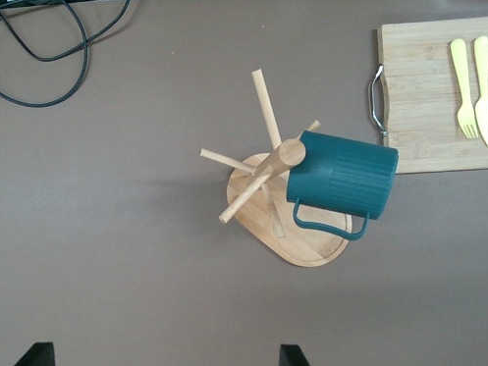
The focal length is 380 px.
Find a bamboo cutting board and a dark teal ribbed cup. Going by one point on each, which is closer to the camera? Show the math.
Bamboo cutting board: at (419, 85), depth ≈ 60.1 cm
Dark teal ribbed cup: at (346, 175), depth ≈ 37.1 cm
Depths: 37.1 < 60.1
Closer: dark teal ribbed cup
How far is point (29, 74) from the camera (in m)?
0.639
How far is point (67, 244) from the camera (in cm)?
63.8
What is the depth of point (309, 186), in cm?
38.7
